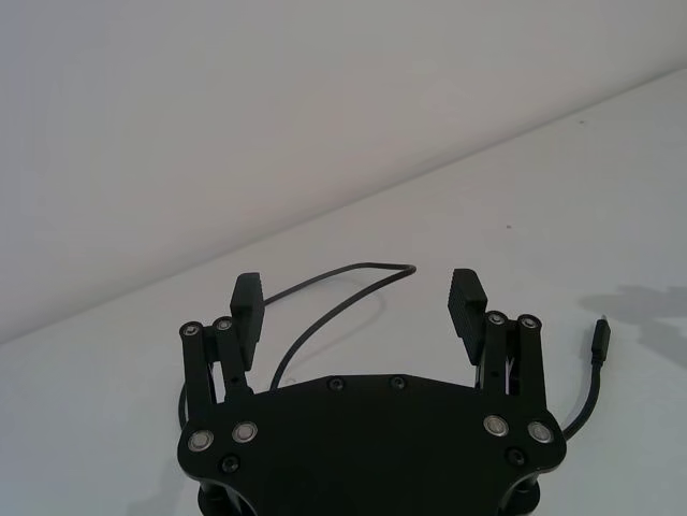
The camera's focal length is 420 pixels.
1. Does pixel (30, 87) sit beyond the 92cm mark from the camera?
No.
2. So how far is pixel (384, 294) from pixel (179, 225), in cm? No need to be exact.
Around 26cm.
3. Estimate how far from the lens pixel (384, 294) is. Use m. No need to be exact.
Around 0.47m.
